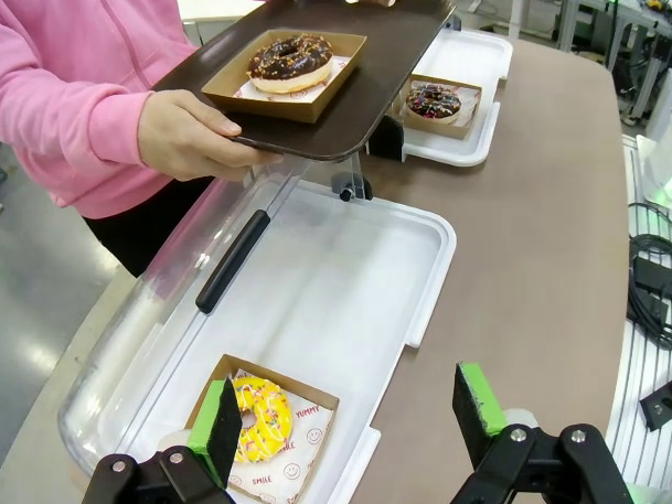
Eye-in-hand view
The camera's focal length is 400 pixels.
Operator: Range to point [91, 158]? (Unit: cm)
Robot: roughly 34.7 cm
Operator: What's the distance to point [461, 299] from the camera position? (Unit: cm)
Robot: roughly 46.8 cm
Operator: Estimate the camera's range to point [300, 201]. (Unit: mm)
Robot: roughly 579 mm
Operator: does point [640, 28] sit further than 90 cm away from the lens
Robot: yes
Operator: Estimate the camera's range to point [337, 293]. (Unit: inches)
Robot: roughly 19.2 in
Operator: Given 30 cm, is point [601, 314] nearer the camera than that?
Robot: no
